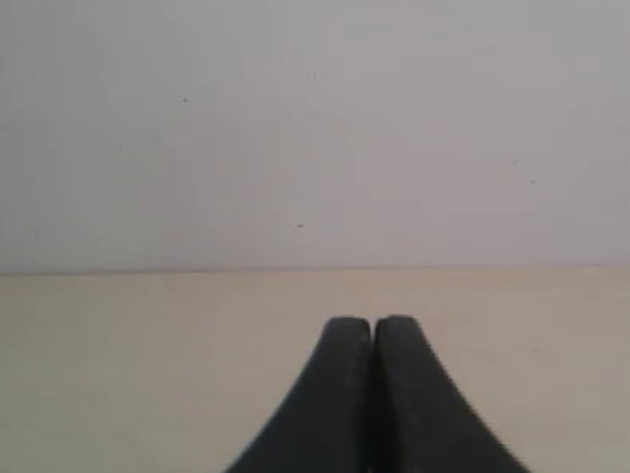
From the surface at column 197, row 412 to the surface at column 510, row 467 it is 0.48 metres.
Seen from the camera, the surface at column 165, row 20 lies at a depth of 0.67 metres.
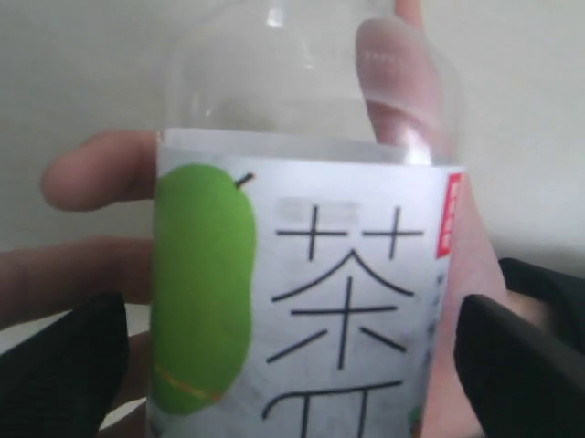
From the surface at column 558, row 164 to the surface at column 533, row 230 it is 0.03 metres.
Seen from the camera, the surface at column 135, row 225 lies at a depth of 0.20 metres.
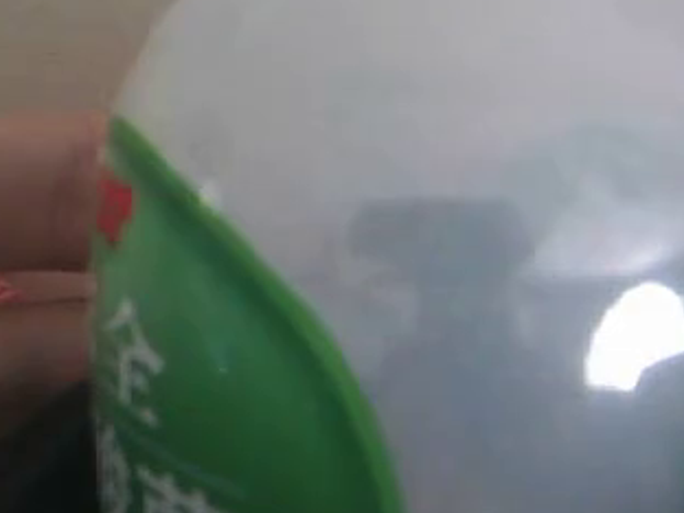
From the surface at column 99, row 80 to the surface at column 66, row 378 it is 0.09 metres.
Seen from the camera, the surface at column 99, row 80 lies at a depth of 0.19 metres.
